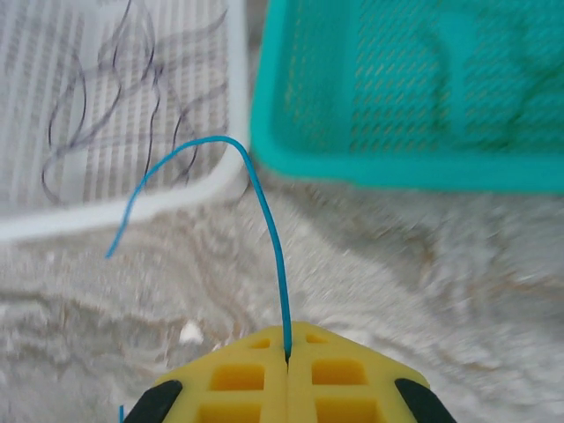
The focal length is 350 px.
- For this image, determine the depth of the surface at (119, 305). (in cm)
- The camera is 31.0 centimeters from the surface at (119, 305).
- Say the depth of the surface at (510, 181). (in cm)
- Estimated at 15.8 centimeters.
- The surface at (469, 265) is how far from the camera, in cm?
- I'd estimate 24.5 centimeters.
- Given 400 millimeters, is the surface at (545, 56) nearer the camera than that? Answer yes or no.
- Yes.
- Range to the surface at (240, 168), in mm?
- Roughly 197 millimeters.
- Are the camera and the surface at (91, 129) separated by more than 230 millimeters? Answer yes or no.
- Yes.
